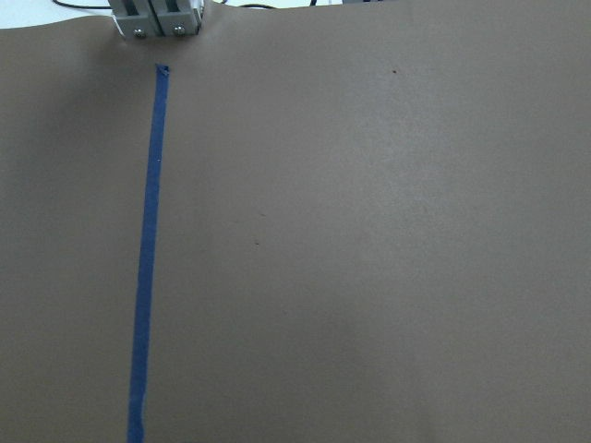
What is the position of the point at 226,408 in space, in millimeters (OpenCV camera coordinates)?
(-41, 110, 249)

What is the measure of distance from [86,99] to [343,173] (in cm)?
21.3

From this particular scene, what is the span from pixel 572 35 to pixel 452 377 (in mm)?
297

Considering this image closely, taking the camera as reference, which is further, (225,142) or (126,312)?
(225,142)

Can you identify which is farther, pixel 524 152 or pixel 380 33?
pixel 380 33

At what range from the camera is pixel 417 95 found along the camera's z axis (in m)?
0.33

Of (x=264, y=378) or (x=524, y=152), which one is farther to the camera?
(x=524, y=152)

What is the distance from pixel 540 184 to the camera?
0.30m

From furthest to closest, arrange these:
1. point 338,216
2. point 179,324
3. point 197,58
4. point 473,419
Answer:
point 197,58, point 338,216, point 179,324, point 473,419

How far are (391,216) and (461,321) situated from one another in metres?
0.08

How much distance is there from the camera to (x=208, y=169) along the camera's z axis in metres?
0.31

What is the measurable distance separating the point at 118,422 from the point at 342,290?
0.504 feet

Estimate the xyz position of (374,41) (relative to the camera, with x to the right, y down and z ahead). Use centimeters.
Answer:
(6.5, -14.9, 35.4)

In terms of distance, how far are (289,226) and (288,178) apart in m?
0.04

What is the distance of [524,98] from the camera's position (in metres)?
0.33

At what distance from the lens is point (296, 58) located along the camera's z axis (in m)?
0.35

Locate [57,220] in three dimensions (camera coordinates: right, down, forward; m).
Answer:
(-0.168, 0.000, 0.300)

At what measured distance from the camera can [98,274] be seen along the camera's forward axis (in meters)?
0.28

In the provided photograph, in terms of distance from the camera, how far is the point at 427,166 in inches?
12.12

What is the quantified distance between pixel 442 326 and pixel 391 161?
0.12m

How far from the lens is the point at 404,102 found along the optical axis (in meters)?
0.33

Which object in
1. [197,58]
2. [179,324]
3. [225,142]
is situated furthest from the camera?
[197,58]

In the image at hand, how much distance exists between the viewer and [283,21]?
36.6cm
